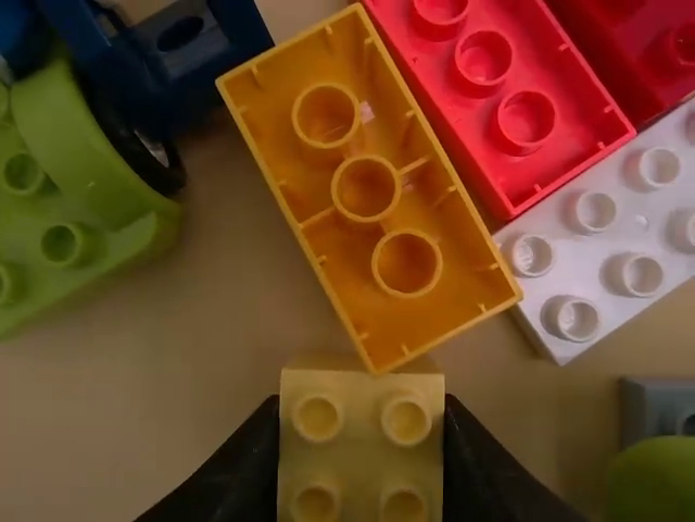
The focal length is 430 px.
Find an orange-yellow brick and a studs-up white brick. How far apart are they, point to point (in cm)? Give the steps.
Orange-yellow brick: at (373, 198), depth ≈ 8.7 cm
Studs-up white brick: at (604, 247), depth ≈ 9.2 cm
Offset across the image ≈ 5.2 cm
Depth offset = 9.2 - 8.7 = 0.5 cm
Distance = √(offset across the image² + depth offset²) = √(5.2² + 0.5²) = 5.2 cm
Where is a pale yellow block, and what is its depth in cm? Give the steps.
Location: (361, 434)
Edge pixels: (280, 437), (440, 440)
Size in pixels = √((440 - 280)² + (440 - 437)²) = 160 px
Real size ≈ 3.1 cm
Depth = focal length × real size / size in pixels = 430 × 3.1 / 160 = 8.3 cm
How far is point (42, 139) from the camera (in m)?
0.075
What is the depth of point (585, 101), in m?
0.093
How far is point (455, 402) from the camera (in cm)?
8.6
